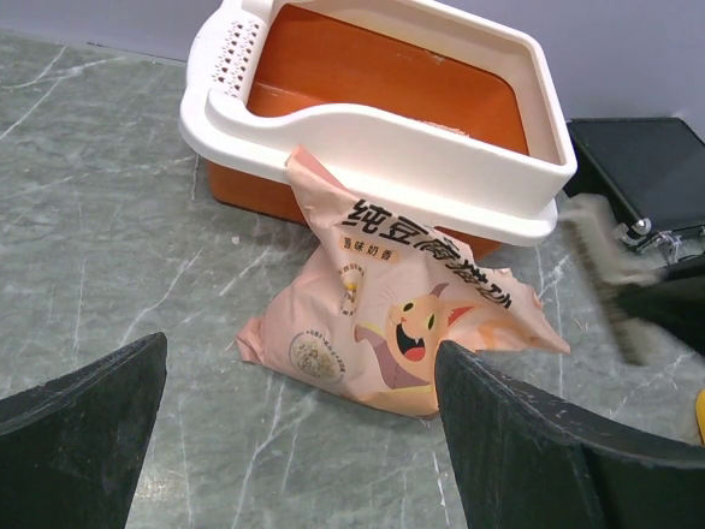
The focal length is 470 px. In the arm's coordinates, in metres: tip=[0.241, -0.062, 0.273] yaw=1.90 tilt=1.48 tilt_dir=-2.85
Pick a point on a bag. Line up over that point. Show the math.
Bag: pixel (387, 287)
Where the gripper would land: (213, 496)
Offset right in the image ~ 0.100 m
Offset up in the image ~ 0.131 m
Image right, in the arm's axes = (cos(yaw), sin(yaw)) = (cos(1.90), sin(1.90)) = (-0.323, 0.946)
Image up, in the arm's axes = (-sin(yaw), cos(yaw)) = (-0.946, -0.323)
Move = offset right * image right + offset up * image up = 0.100 * (-0.323, 0.946) + 0.131 * (-0.946, -0.323) = (-0.156, 0.052) m
New position = tip + move = (0.241, -0.062) + (-0.156, 0.052) = (0.085, -0.010) m
Length of the move = sqrt((-0.156)**2 + 0.052**2) = 0.164 m
Lined up already (within 0.02 m)? 0.164 >= 0.02, so no
